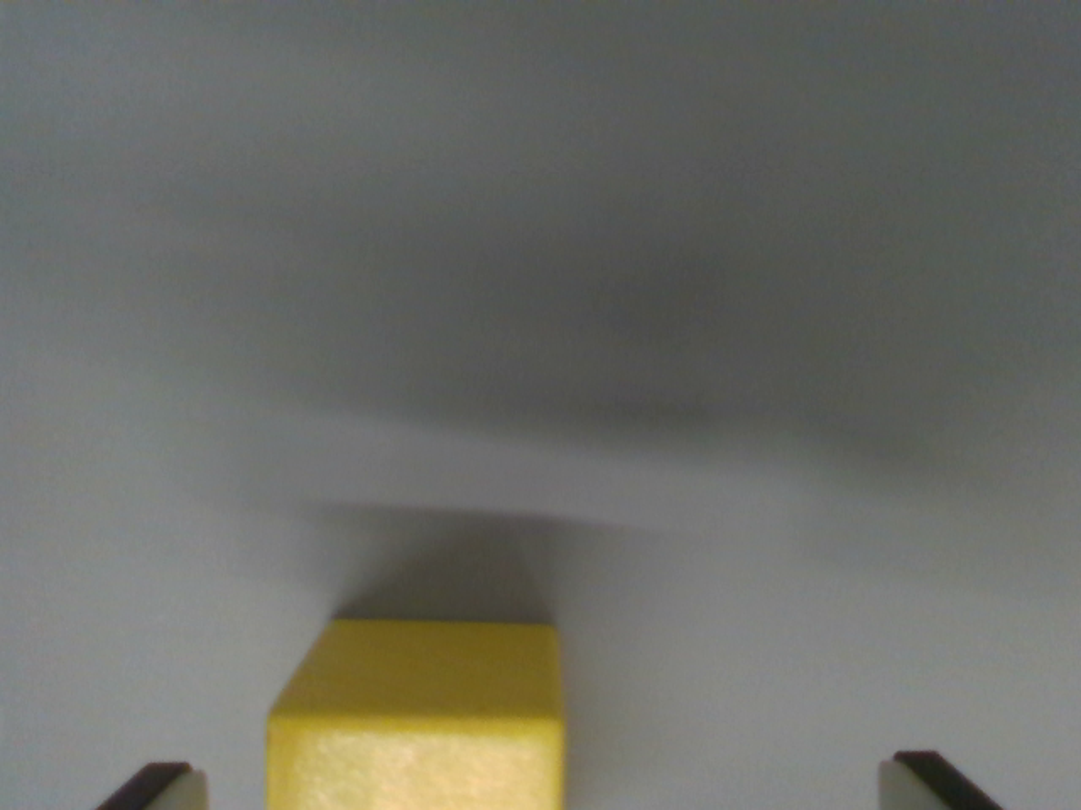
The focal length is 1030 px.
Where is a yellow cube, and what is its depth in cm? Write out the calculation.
Location: (402, 716)
Edge pixels: (271, 714), (561, 714)
Size in the image = 561 − 271 = 290 px
Actual size ≈ 4.2 cm
Depth = focal length × actual size ÷ size in the image = 1030 × 4.2 ÷ 290 = 14.9 cm
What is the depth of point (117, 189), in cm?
18.4
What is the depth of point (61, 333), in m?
0.187
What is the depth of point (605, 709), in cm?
19.7
